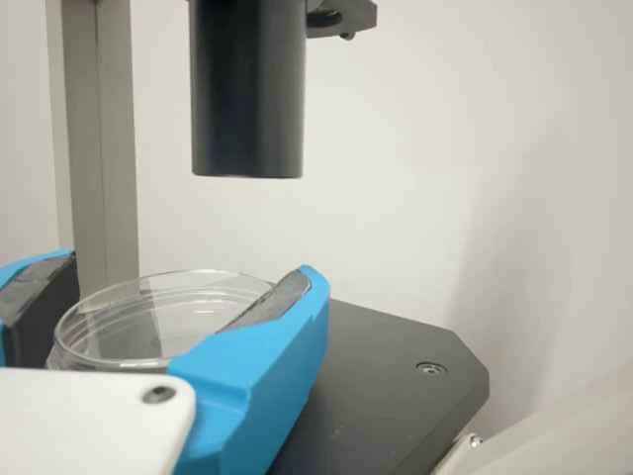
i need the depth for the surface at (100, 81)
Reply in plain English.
That's 24.5 centimeters.
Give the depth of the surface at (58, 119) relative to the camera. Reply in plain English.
I'd say 24.1 centimeters.
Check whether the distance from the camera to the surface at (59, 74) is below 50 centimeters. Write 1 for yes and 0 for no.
1
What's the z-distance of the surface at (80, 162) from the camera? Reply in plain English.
24.7 centimeters.
